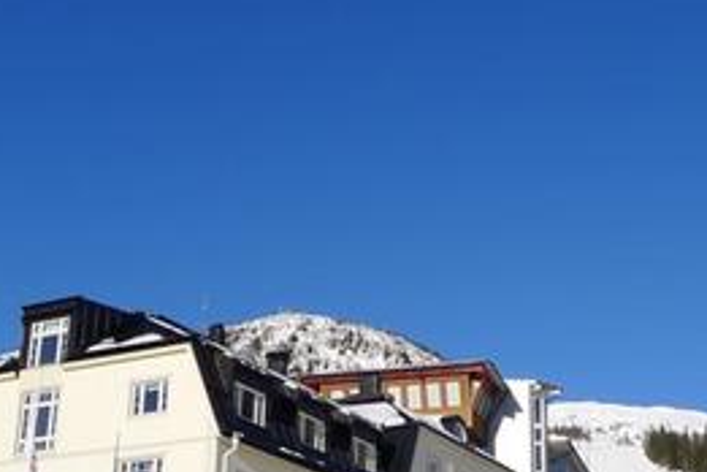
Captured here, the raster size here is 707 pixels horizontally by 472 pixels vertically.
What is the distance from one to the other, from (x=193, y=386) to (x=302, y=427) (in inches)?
238

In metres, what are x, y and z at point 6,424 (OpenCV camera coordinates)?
(-12.05, 6.63, 43.61)

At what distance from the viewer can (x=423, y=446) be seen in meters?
50.2

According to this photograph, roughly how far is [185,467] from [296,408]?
6.57m

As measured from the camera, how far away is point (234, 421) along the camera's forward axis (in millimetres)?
39343

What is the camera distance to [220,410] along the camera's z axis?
38908 mm

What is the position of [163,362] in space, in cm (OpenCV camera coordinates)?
(-620, 419, 4081)

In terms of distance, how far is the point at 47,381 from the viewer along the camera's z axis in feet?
142

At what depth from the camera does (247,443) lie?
39059 millimetres

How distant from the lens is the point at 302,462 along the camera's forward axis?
4153 cm

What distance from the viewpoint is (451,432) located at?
59106 mm

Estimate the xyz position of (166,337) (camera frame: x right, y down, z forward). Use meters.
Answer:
(-6.26, 3.48, 41.91)

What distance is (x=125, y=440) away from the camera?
133 feet

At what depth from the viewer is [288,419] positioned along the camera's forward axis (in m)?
43.6
